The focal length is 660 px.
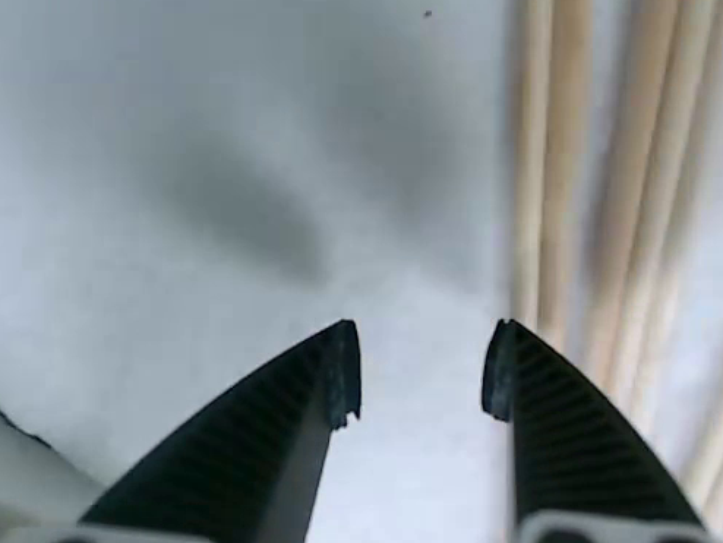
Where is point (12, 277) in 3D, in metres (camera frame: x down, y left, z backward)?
(0.001, 0.075, -0.146)

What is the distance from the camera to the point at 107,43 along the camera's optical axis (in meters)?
0.12

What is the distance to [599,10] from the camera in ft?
0.39

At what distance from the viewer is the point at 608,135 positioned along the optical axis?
5.05 inches

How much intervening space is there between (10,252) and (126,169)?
0.108ft

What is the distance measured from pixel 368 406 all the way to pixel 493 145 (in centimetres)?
7.0

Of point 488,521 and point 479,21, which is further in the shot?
point 488,521

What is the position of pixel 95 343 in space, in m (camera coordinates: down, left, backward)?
(0.016, 0.060, -0.153)

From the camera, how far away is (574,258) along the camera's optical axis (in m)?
0.14

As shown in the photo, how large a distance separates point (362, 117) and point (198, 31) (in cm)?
3.4

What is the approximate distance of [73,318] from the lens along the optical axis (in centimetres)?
15.0

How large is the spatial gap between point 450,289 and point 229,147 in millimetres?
56

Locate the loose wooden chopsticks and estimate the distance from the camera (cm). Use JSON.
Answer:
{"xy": [556, 116], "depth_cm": 12.7}

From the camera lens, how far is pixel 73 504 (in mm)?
161

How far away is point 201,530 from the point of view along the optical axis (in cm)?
8.4

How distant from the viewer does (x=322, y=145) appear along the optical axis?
5.15 inches

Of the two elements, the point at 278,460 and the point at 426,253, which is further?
the point at 426,253
